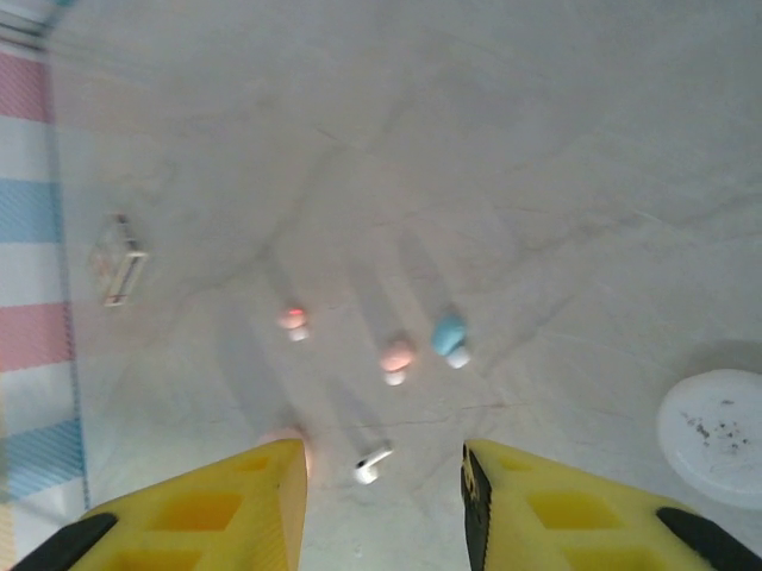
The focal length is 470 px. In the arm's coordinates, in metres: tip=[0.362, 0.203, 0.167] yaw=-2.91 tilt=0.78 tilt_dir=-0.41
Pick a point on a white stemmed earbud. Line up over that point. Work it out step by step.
White stemmed earbud: at (372, 465)
Spot straight below the gripper: (590, 353)
Gap right in the picture ≈ -0.132 m
Gap up in the picture ≈ -0.085 m
Picture right, in the arm's axes = (cos(yaw), sin(yaw)) = (cos(-2.91), sin(-2.91)) = (-0.973, -0.230)
Picture up, in the arm's axes = (-sin(yaw), cos(yaw)) = (0.230, -0.973)
Move = gap right * picture right + gap up * picture up = -0.132 * (-0.973, -0.230) + (-0.085) * (0.230, -0.973) = (0.109, 0.113) m
Target = tip + move = (0.362, 0.203) + (0.109, 0.113) = (0.471, 0.316) m
Length of the move = sqrt(0.109^2 + 0.113^2) = 0.157 m
Lined up to begin with (within 0.02 m)? 0.157 >= 0.02, so no
